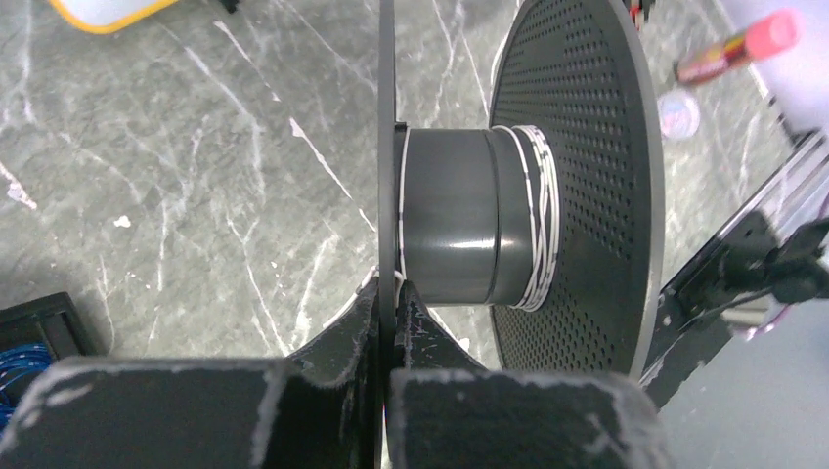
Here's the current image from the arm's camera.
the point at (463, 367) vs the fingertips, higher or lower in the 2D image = Lower.
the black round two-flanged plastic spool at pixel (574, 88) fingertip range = 0.093 m.
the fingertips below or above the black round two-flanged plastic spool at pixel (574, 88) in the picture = Below.
